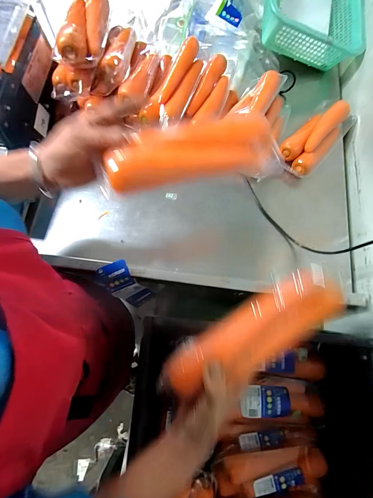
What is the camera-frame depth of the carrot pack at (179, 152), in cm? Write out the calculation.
Opposite edges: (103, 167), (273, 140)
True span across the view ≈ 21.4 cm
Apparent span = √((273 - 103)² + (167 - 140)²) = 172 px
Focal length ≈ 230 px
Distance from the camera = focal length × true span / apparent span = 230 × 21.4 / 172 = 28.6 cm
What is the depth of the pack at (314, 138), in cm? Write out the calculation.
Opposite edges: (348, 103), (287, 165)
True span across the view ≈ 20.4 cm
Apparent span = √((348 - 287)² + (165 - 103)²) = 87 px
Distance from the camera = focal length × true span / apparent span = 230 × 20.4 / 87 = 53.9 cm
